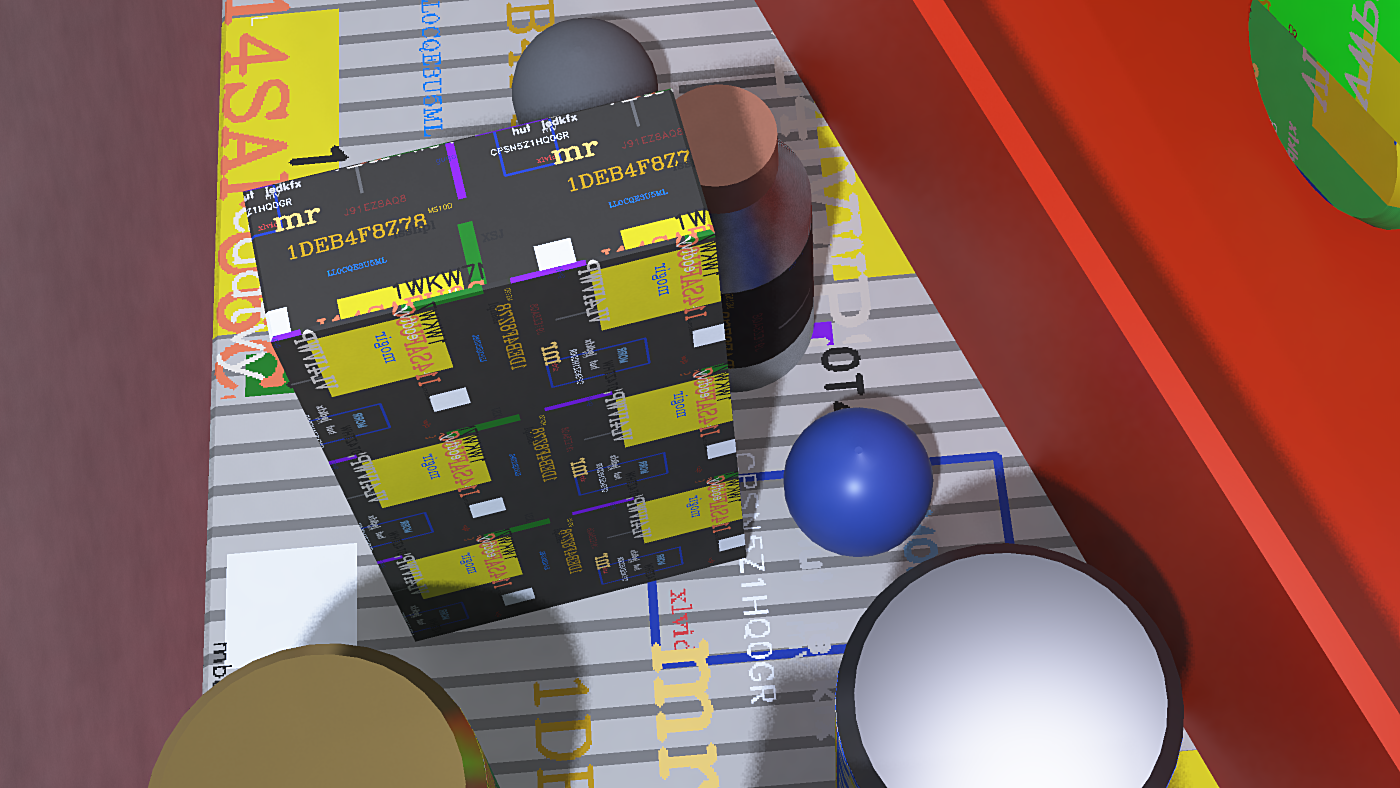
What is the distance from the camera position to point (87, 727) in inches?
48.25

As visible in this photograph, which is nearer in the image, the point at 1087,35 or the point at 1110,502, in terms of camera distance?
the point at 1110,502

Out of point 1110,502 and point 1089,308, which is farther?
point 1110,502

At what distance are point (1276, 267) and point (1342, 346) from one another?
1.18 inches

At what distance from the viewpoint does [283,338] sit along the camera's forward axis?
455 mm

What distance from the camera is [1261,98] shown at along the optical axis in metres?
0.67

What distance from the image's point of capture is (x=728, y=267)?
577mm

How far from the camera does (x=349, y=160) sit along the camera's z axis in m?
0.68

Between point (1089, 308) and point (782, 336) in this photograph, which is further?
point (782, 336)

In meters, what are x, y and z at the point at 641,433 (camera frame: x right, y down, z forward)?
(-0.014, 0.009, 0.533)

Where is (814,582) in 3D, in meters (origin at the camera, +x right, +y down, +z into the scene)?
(0.031, 0.051, 0.612)

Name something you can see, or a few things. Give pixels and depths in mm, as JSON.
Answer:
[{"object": "box", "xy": [513, 359], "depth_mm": 486}]

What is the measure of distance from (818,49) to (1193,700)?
8.42 inches

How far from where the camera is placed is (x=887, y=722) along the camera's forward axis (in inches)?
18.87

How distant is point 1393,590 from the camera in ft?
1.97

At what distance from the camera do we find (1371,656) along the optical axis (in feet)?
1.94

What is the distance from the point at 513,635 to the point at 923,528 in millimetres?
115

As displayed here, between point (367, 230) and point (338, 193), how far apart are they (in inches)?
0.44
